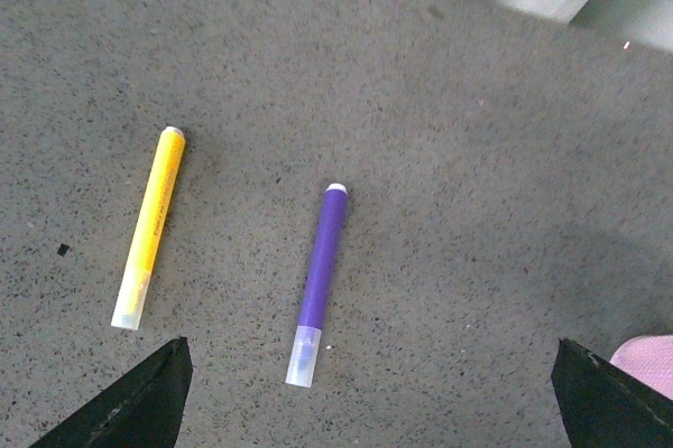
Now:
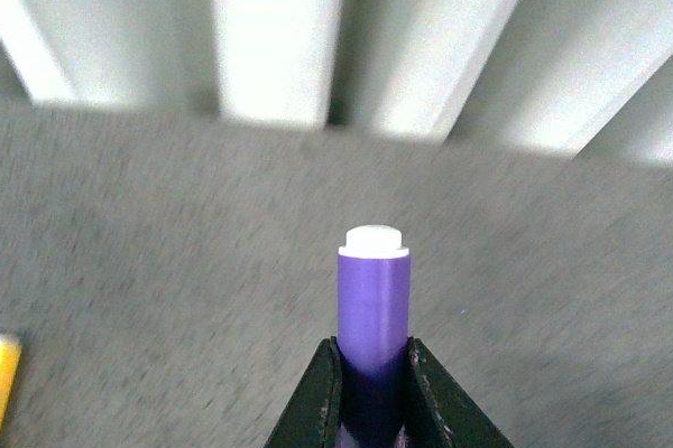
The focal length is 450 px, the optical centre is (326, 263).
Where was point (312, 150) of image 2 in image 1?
[440, 12]
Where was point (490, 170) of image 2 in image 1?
[606, 61]
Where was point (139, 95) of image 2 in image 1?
out of view
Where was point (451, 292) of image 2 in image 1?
[544, 165]
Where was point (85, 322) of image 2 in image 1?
[234, 129]
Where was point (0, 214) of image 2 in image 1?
[165, 25]
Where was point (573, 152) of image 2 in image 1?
out of view
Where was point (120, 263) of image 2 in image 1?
[263, 86]
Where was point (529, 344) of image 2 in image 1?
[605, 222]
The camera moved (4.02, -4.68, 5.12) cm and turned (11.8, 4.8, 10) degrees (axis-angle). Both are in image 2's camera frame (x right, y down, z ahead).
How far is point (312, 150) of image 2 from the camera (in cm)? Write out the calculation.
In image 1: (440, 12)
Lens distortion: small
With the camera's turn undone = (440, 12) rotated by (-11.8, -4.8, -10) degrees = (360, 114)
Shift in x = 360 - 312 = 48 px
Pixels from centre = 360 - 326 = 34 px
Depth = (focal length * move right - pixels from centre * move ahead) / shift = (450 * 4.02 - 34 * 5.12) / 48 = (1809 - 174.08) / 48 = 1634.92 / 48 = 34.1 cm
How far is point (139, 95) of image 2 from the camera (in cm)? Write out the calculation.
In image 1: out of view, so can't triangulate
Depth ≈ 34.5 cm
